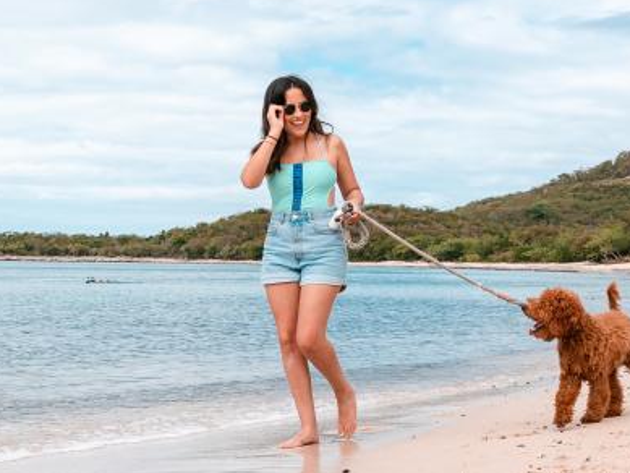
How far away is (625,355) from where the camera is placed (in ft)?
24.2

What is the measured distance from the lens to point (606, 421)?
24.3 ft

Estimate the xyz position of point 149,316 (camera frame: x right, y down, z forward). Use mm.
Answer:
(-4816, 2341, 29113)

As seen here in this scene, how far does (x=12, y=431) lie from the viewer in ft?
30.7

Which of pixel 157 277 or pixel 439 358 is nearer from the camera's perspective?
pixel 439 358

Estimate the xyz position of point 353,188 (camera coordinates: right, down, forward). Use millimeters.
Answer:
(270, -332, 7098)

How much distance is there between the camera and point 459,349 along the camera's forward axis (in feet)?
59.8

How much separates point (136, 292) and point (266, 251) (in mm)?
43278

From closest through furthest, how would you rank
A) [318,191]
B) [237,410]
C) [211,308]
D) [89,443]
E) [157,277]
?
[318,191]
[89,443]
[237,410]
[211,308]
[157,277]

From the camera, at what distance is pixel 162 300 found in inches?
1576

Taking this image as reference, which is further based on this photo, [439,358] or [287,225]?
[439,358]

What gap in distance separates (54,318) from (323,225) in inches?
908

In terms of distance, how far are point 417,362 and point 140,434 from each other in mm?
7431

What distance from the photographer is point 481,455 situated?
6.62 meters

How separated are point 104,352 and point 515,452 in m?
12.3

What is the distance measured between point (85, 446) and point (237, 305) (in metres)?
28.9

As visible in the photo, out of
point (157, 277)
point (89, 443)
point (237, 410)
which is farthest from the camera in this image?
point (157, 277)

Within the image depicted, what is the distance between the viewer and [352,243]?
7.45 metres

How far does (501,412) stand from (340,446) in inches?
86.2

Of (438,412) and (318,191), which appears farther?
(438,412)

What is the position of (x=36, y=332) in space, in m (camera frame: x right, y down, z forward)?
(-6.37, 2.21, 22.73)

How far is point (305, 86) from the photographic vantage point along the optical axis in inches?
273

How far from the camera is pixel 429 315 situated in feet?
96.8
